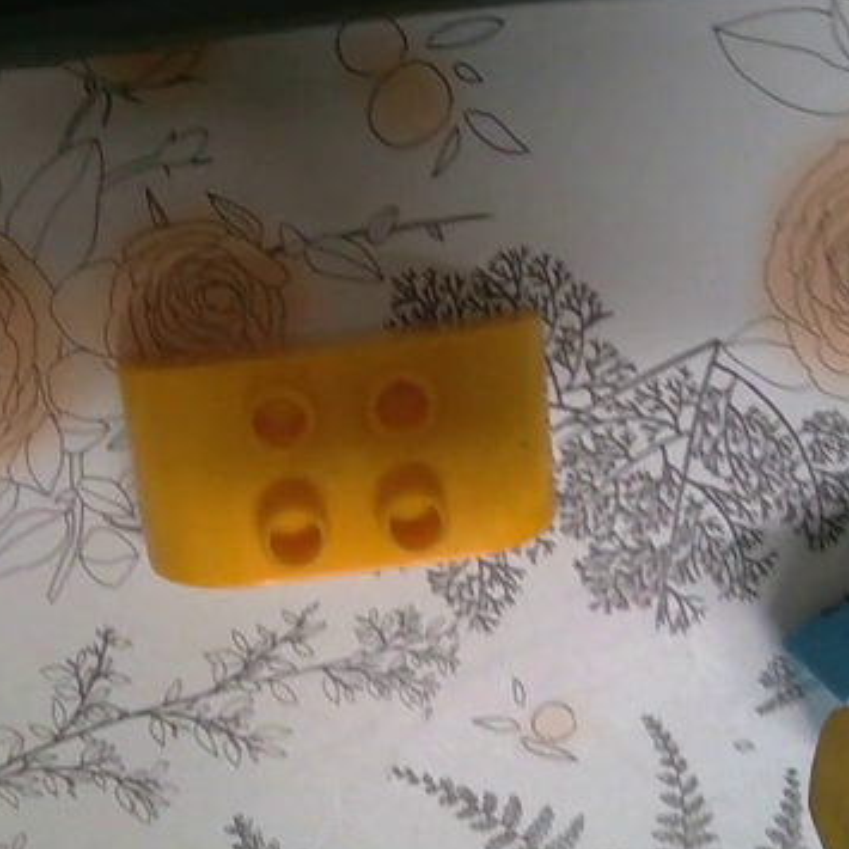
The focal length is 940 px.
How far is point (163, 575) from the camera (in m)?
0.134
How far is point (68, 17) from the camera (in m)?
0.101
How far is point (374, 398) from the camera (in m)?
0.123
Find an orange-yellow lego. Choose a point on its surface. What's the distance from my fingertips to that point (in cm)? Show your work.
Where the fingertips would meet: pixel (348, 756), depth ≈ 9.4 cm
Orange-yellow lego: pixel (388, 450), depth ≈ 12.5 cm
Forward = object depth - fingertip depth = 12.5 - 9.4 = 3.1 cm
Right of the fingertips ≈ 0.6 cm
Down from the fingertips ≈ -3.0 cm
Distance = sqrt(forward^2 + right^2 + down^2) = sqrt(3.1^2 + 0.6^2 + (-3.0)^2) = 4.4 cm
